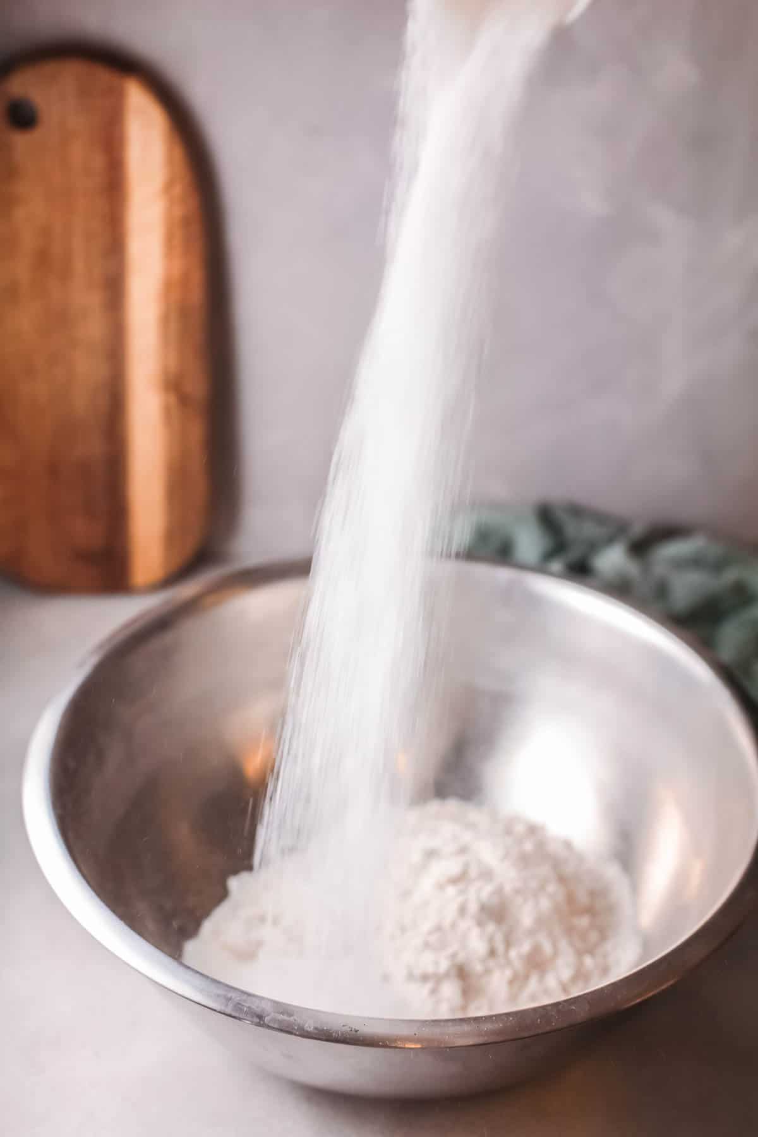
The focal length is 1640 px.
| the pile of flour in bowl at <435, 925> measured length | 0.155 m. |
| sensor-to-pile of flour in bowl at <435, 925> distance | 0.559 m. |
